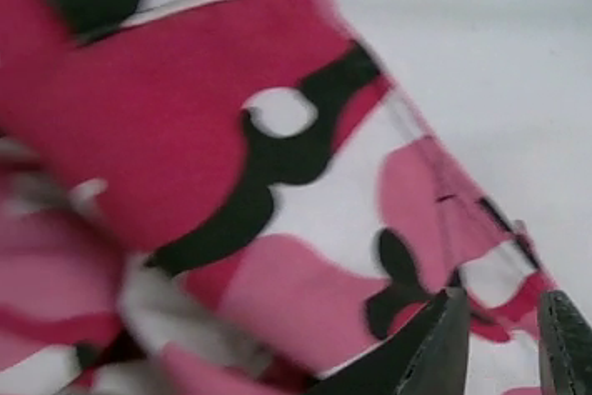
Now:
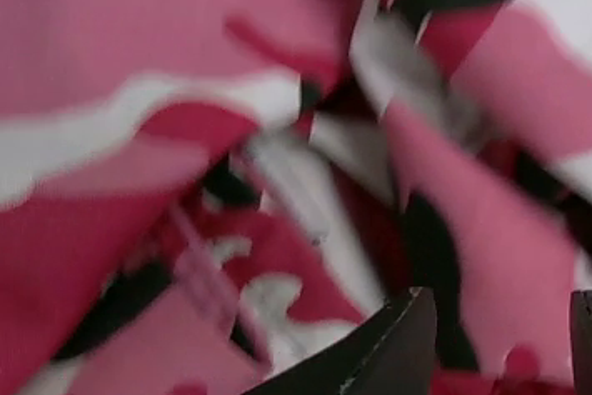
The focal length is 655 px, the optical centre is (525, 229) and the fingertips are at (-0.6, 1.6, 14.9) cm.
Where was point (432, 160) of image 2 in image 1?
[214, 391]
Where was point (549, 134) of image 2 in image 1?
[311, 347]
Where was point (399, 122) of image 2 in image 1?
[176, 362]
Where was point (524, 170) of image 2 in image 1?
[304, 376]
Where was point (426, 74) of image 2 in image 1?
[197, 309]
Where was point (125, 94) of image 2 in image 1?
out of view
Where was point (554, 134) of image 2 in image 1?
[315, 346]
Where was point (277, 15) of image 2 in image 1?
[42, 292]
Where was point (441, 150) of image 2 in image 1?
[222, 379]
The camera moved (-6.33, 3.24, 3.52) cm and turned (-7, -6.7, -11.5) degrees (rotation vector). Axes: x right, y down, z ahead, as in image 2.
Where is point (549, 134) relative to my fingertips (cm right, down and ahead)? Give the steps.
In image 1: (311, 347)
Lens distortion: small
Corrected for the turn = (311, 347) rotated by (7, 6.7, 11.5) degrees = (384, 228)
Disparity in x = 384 - 549 = -165 px
Pixels from centre = 384 - 525 = -141 px
Depth = (focal length · move right - pixels from centre · move ahead) / disparity = (655 · (-6.33) - (-141) · 3.52) / (-165) = (-4146.15 - (-496.32)) / (-165) = -3649.83 / (-165) = 22.1 cm
Right of the camera = (x - centre x) · depth / focal length = (549 - 525) · 22.1 / 655 = 0.8 cm
Down from the camera = (y - centre y) · depth / focal length = (134 - 229) · 22.1 / 655 = -3.2 cm
From the fingertips = (right, down, depth) - fingertips = (0.8, -3.2, 22.1) - (-0.6, 1.6, 14.9) = (1.4, -4.8, 7.2) cm
Is that point where the fingertips would close? no
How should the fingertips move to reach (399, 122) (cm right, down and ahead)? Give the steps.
In image 1: (176, 362)
Lens distortion: small
Corrected for the turn = (176, 362) rotated by (7, 6.7, 11.5) degrees = (261, 216)
Disparity in x = 261 - 399 = -138 px
Pixels from centre = 261 - 525 = -264 px
Depth = (focal length · move right - pixels from centre · move ahead) / disparity = (655 · (-6.33) - (-264) · 3.52) / (-138) = (-4146.15 - (-929.28)) / (-138) = -3216.87 / (-138) = 23.3 cm
Right of the camera = (x - centre x) · depth / focal length = (399 - 525) · 23.3 / 655 = -4.5 cm
Down from the camera = (y - centre y) · depth / focal length = (122 - 229) · 23.3 / 655 = -3.8 cm
From the fingertips = (right, down, depth) - fingertips = (-4.5, -3.8, 23.3) - (-0.6, 1.6, 14.9) = (-3.9, -5.4, 8.4) cm
Is that point where the fingertips would close? no
